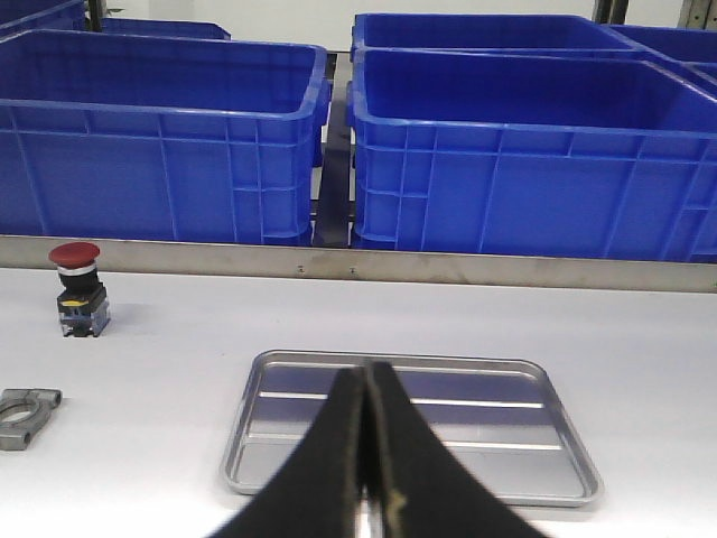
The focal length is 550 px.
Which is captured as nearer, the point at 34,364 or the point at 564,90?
the point at 34,364

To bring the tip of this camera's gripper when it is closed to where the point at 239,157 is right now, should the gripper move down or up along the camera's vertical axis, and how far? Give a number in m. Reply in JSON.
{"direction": "up", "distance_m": 0.130}

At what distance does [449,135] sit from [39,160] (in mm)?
407

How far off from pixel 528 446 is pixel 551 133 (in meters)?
0.29

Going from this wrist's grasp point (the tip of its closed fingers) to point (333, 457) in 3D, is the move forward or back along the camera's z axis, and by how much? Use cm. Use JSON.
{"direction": "back", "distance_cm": 3.7}

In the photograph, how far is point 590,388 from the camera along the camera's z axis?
1.479ft

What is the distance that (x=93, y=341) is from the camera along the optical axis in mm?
482

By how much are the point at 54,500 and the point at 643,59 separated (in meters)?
0.84

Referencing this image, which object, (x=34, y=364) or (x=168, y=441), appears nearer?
(x=168, y=441)

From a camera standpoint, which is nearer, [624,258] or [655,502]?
[655,502]

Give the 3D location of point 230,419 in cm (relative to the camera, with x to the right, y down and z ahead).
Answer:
(-9.0, 11.7, 39.9)

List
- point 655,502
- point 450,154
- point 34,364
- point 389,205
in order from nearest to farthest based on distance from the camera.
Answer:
point 655,502 → point 34,364 → point 450,154 → point 389,205

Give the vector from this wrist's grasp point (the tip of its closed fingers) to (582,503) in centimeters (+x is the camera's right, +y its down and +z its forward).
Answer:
(13.4, 11.8, 22.1)

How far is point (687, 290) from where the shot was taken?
61.5 centimetres

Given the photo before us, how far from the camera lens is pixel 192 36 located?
1963mm

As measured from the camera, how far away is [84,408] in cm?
40.4

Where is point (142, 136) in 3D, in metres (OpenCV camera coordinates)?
(-0.206, -0.117, 0.539)

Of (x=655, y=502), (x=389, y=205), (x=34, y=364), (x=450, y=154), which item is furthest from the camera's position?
(x=389, y=205)

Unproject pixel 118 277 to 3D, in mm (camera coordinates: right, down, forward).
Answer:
(-252, 22, 591)

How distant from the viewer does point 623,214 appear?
1.893 feet

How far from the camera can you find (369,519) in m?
0.10

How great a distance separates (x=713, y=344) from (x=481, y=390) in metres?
0.25

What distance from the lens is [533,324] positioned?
0.54 m

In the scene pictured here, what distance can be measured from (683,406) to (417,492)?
0.45 metres

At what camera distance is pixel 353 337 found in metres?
0.50

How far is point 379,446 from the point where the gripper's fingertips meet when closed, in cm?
3.3

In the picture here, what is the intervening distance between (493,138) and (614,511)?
1.085 ft
